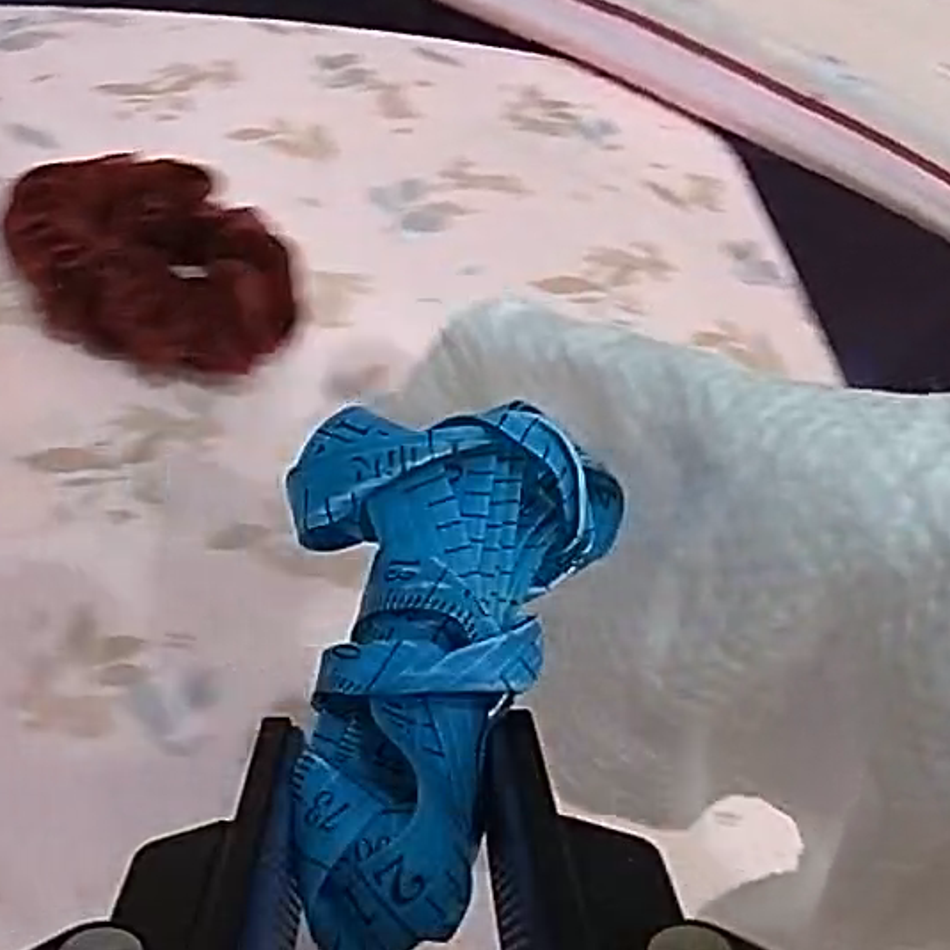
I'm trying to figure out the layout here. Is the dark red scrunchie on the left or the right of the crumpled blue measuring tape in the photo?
left
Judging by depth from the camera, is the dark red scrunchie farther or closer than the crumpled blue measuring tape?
farther
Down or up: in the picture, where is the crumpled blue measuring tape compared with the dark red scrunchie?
down
